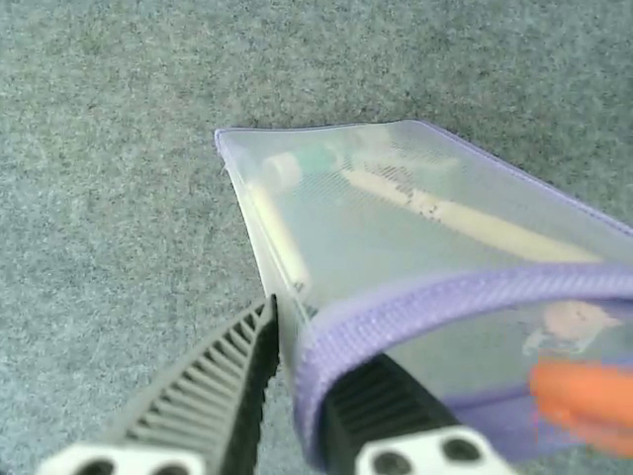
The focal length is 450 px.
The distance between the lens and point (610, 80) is 0.292m.
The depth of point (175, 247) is 0.285m.
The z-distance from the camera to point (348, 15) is 0.291m.
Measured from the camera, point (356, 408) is 0.089m away.
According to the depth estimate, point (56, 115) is 0.287m from the camera.
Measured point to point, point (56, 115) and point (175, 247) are 0.114m apart.
